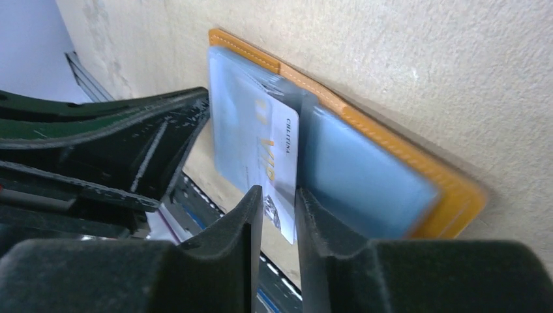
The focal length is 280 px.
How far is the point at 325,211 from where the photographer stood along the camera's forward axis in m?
0.103

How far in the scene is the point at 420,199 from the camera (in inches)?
3.83

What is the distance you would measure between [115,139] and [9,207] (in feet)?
0.180

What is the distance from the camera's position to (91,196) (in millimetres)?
157

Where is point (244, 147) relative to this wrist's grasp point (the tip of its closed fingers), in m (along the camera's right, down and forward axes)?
(-0.021, -0.024, 0.019)

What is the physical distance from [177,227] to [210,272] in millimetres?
429

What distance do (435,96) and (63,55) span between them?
673mm

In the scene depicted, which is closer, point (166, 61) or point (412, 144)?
point (412, 144)

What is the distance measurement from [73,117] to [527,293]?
0.636 feet

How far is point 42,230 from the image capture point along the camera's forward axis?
0.148 meters

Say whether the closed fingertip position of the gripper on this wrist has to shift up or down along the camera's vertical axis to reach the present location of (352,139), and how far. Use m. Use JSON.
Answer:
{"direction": "up", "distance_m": 0.024}

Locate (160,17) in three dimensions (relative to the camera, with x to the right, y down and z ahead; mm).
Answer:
(-90, -107, 208)

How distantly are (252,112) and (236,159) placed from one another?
0.045 m

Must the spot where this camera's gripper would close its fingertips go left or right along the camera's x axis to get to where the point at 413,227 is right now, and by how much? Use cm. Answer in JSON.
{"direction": "right", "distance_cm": 5.0}

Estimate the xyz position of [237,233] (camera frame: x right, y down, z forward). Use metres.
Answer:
(-0.013, 0.021, 0.083)

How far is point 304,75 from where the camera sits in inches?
5.05

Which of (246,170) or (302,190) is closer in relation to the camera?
(302,190)

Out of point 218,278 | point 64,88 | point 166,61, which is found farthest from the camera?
point 64,88

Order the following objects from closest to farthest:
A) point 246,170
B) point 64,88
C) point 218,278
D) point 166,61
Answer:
point 218,278 → point 246,170 → point 166,61 → point 64,88

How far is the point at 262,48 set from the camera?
143 millimetres

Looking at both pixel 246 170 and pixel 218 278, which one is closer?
pixel 218 278

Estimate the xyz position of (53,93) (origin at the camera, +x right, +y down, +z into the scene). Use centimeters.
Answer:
(-45.8, -13.6, 56.1)

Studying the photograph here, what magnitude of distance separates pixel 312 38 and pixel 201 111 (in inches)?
3.76

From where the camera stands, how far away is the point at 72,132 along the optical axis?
143 millimetres

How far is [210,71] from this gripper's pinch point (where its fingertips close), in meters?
0.078

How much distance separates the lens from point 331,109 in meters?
0.121

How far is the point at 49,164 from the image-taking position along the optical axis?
5.61 inches
